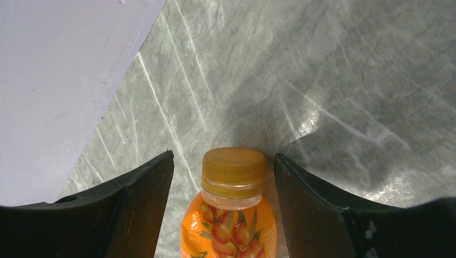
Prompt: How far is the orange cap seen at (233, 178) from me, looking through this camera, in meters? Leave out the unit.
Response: 0.13

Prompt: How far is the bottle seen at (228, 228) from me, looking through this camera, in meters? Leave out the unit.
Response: 0.13

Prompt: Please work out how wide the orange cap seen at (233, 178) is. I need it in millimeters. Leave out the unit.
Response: 39

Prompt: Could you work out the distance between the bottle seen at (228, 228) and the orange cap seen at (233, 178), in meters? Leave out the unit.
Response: 0.03

